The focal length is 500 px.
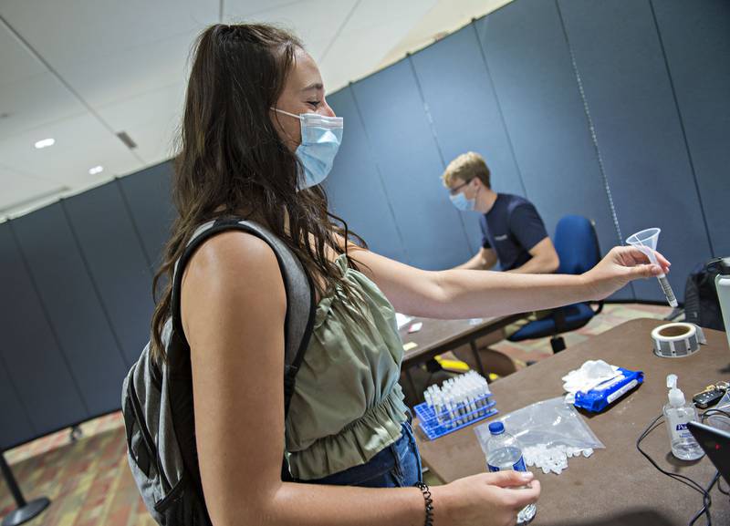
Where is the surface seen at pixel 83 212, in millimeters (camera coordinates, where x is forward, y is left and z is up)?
(5633, 3171, 565)

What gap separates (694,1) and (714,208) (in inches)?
47.3

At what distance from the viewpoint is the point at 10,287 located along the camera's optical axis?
5.62 meters

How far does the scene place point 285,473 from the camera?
74 cm

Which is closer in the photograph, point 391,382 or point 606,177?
point 391,382

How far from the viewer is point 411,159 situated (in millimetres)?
4848

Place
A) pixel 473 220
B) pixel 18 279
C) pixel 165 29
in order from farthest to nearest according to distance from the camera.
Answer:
pixel 18 279, pixel 473 220, pixel 165 29

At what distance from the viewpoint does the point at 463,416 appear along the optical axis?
4.48 feet

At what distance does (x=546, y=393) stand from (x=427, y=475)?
140 centimetres

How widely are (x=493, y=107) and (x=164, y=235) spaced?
3.88 metres

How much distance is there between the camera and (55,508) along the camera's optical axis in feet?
12.7

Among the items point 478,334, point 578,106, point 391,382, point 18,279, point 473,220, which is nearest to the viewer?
point 391,382

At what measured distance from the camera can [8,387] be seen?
564 cm

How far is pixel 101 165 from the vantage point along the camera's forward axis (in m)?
5.54

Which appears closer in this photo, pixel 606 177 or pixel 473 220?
pixel 606 177

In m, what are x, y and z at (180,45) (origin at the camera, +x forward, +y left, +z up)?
(3.26, 1.21, 1.42)

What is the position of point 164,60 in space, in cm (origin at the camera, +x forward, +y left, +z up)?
(342, 137, 139)

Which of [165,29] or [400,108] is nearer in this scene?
[165,29]

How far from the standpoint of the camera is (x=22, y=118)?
3.58 metres

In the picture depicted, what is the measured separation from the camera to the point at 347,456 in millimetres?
760

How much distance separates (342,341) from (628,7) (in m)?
3.39

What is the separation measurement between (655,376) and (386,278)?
0.76m

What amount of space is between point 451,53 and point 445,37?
13 cm
